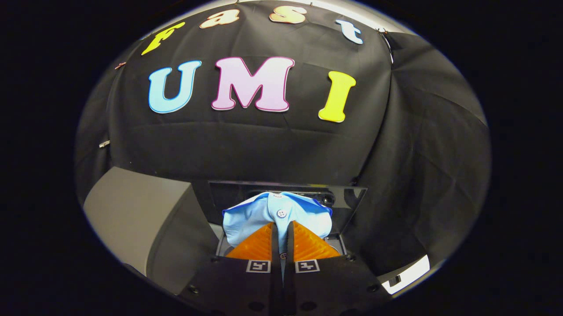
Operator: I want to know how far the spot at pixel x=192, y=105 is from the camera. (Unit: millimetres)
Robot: 588 millimetres
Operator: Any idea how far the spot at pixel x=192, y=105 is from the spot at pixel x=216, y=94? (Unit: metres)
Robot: 0.149 metres
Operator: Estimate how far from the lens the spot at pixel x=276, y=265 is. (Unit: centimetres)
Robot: 6.6 centimetres
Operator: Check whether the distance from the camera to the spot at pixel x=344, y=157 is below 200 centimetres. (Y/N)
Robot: Y
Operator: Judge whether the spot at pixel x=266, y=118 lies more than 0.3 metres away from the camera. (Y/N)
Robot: Y
